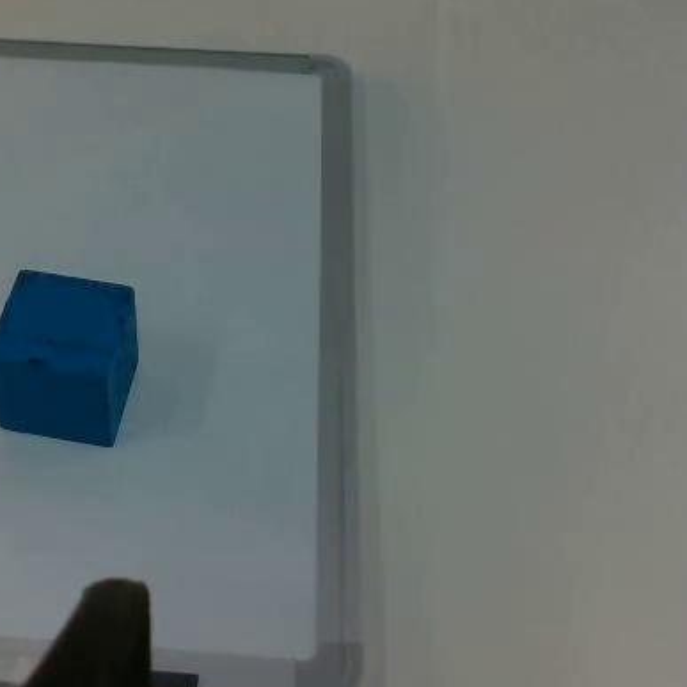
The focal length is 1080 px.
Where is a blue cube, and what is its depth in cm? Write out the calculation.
Position in the image: (63, 355)
Opposite edges: (48, 436), (76, 277)
Apparent size = sqrt((76 - 48)^2 + (436 - 277)^2) = 161 px
Real size ≈ 6.9 cm
Depth = focal length * real size / apparent size = 1080 * 6.9 / 161 = 46.3 cm
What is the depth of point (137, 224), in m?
0.55
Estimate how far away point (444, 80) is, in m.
0.63
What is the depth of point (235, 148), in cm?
58.7
